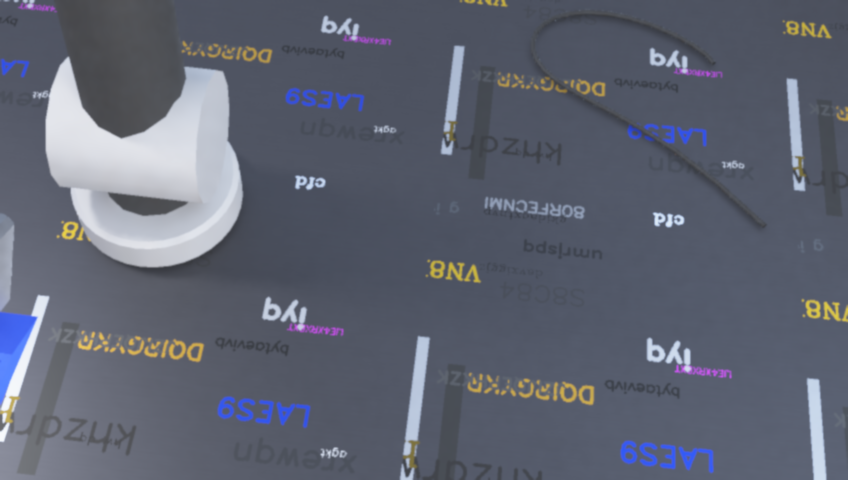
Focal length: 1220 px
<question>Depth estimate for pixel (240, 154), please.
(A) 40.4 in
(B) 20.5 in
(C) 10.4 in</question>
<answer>(A) 40.4 in</answer>
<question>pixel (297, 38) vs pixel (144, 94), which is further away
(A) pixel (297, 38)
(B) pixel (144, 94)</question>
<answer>(A) pixel (297, 38)</answer>
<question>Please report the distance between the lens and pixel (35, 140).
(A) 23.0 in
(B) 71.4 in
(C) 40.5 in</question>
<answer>(C) 40.5 in</answer>
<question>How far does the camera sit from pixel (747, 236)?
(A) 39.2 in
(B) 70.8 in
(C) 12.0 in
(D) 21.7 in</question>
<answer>(A) 39.2 in</answer>
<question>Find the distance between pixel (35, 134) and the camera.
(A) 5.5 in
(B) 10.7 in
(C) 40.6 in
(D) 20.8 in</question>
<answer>(C) 40.6 in</answer>
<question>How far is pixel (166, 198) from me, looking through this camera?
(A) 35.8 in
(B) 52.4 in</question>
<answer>(A) 35.8 in</answer>
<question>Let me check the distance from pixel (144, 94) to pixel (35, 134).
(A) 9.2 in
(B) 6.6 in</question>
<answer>(A) 9.2 in</answer>
